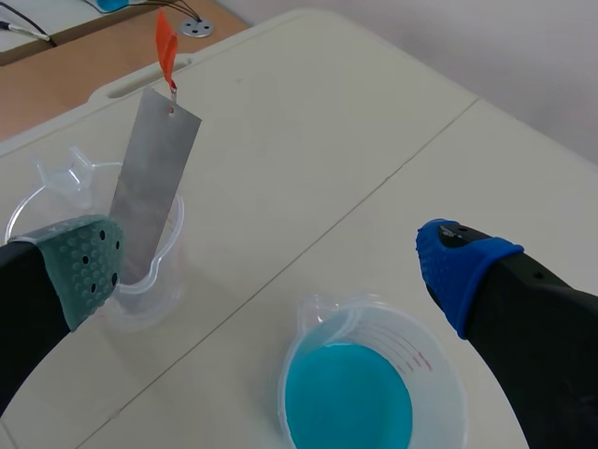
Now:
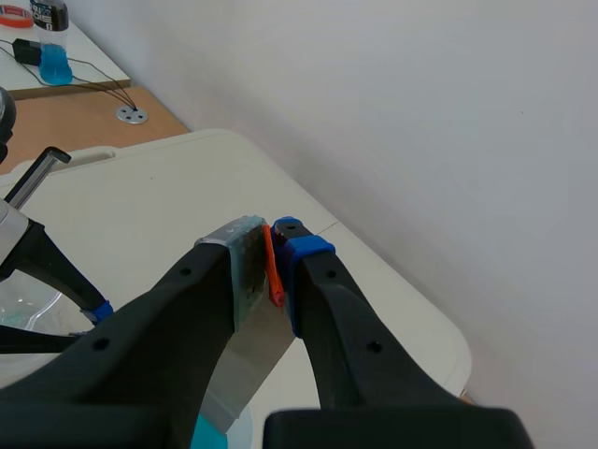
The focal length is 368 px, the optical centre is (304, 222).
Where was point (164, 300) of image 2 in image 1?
on the gripper
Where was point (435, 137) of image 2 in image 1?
out of view
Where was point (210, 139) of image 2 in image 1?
[295, 22]
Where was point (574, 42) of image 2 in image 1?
out of view
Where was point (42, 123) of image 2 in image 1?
[112, 56]
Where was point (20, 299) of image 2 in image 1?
hidden
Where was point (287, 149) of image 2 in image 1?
[385, 22]
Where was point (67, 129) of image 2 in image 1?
[137, 57]
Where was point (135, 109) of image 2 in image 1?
[200, 20]
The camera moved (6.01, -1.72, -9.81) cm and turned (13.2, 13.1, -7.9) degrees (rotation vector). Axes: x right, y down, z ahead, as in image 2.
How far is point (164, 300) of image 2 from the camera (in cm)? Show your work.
Match in image 1: it moves with the camera, so can't triangulate
Depth ≈ 7.6 cm
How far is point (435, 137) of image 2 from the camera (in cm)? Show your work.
Match in image 1: out of view, so can't triangulate
Depth ≈ 58.7 cm
